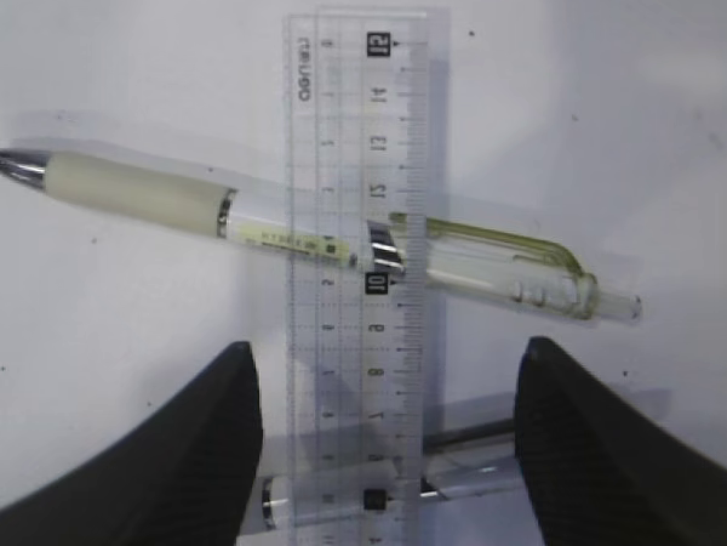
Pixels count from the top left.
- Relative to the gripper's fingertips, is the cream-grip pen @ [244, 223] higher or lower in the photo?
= higher
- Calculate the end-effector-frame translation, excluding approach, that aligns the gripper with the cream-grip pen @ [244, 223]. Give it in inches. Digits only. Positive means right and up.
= [-1.2, +0.8]
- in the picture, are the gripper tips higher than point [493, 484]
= yes
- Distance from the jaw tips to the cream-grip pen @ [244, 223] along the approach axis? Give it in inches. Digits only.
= 0.8
